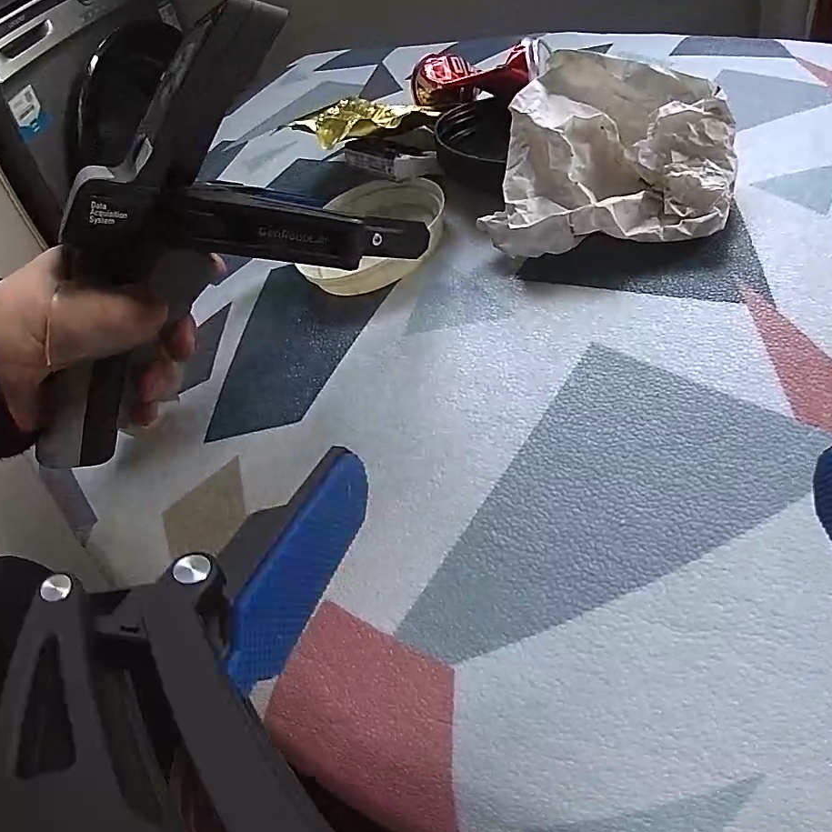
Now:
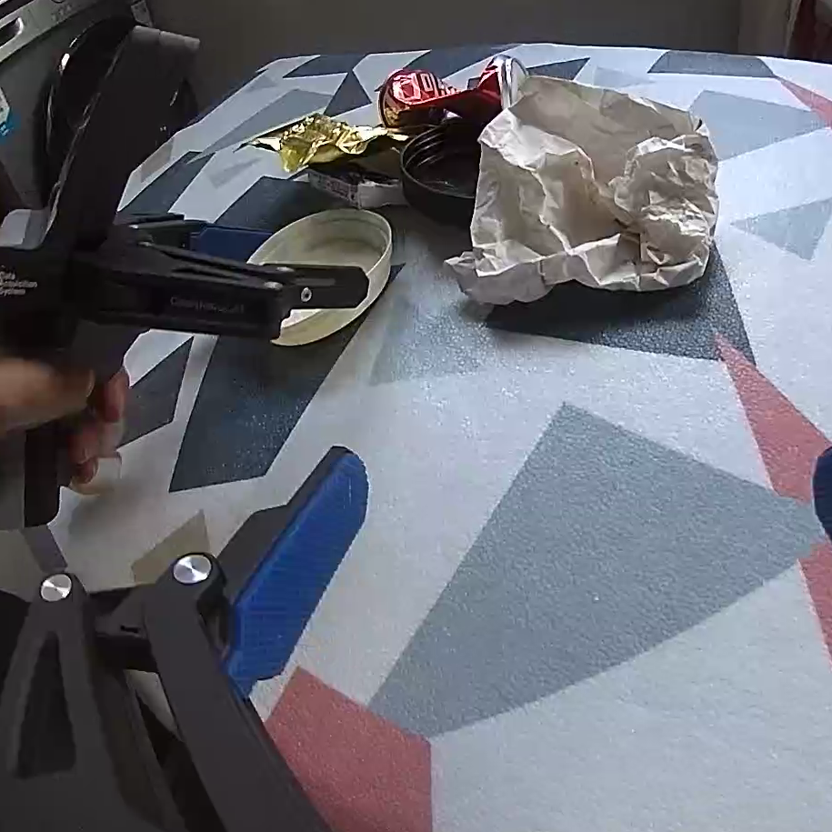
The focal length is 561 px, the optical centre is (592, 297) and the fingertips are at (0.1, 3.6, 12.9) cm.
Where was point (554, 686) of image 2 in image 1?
[580, 608]
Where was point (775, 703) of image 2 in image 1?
[800, 624]
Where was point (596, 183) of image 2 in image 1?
[621, 145]
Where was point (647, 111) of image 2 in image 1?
[668, 79]
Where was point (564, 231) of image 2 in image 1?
[591, 188]
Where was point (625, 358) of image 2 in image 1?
[650, 303]
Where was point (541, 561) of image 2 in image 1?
[569, 487]
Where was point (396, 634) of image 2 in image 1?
[425, 562]
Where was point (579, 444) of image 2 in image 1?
[607, 379]
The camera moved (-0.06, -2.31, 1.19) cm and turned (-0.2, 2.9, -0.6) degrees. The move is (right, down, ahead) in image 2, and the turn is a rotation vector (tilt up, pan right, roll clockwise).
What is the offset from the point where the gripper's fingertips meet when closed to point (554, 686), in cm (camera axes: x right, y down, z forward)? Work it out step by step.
In image 1: (580, 608)
Lens distortion: too large to triangulate
Estimated depth ≈ 13.7 cm
Right of the camera ≈ -1.1 cm
Down from the camera ≈ 11.5 cm
From the fingertips = (right, down, depth) - fingertips = (-1.1, 11.5, 13.7) - (0.1, 3.6, 12.9) = (-1.2, 7.9, 0.8) cm
Between the fingers? no
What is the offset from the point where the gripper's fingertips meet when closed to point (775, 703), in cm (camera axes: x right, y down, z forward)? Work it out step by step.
In image 1: (800, 624)
Lens distortion: too large to triangulate
Estimated depth ≈ 12.4 cm
Right of the camera ≈ 5.3 cm
Down from the camera ≈ 11.7 cm
From the fingertips = (right, down, depth) - fingertips = (5.3, 11.7, 12.4) - (0.1, 3.6, 12.9) = (5.2, 8.1, -0.5) cm
Between the fingers? no
